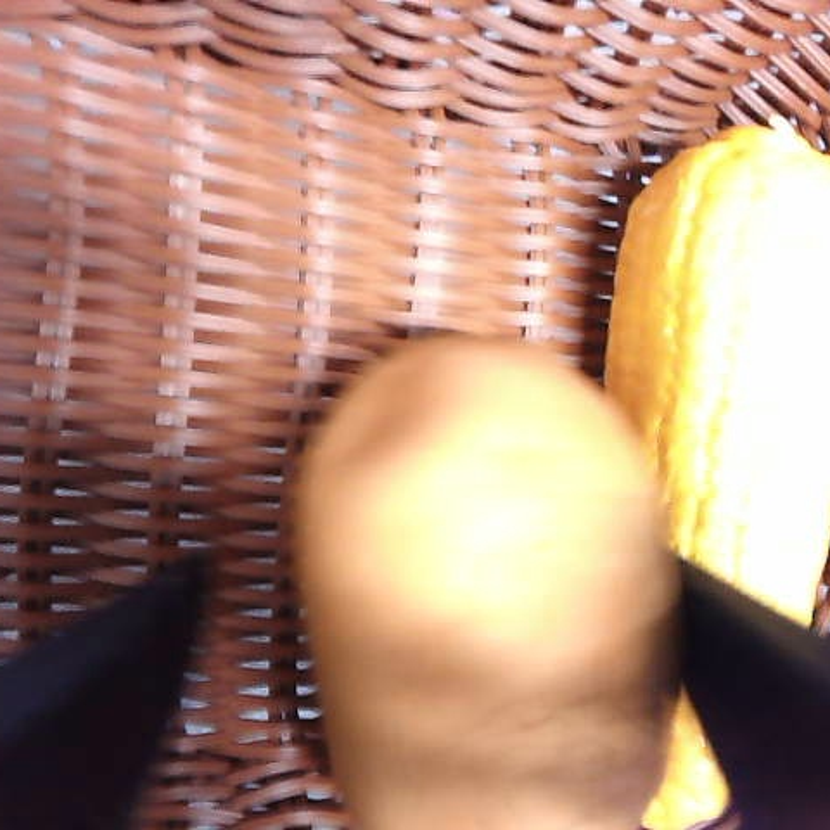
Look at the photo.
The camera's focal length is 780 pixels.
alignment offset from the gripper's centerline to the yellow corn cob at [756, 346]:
Right 51 mm, up 38 mm.
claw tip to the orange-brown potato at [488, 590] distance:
38 mm.
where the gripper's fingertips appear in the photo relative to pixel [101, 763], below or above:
Above.
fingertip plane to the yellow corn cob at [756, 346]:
6 mm.
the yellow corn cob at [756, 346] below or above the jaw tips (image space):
Above.
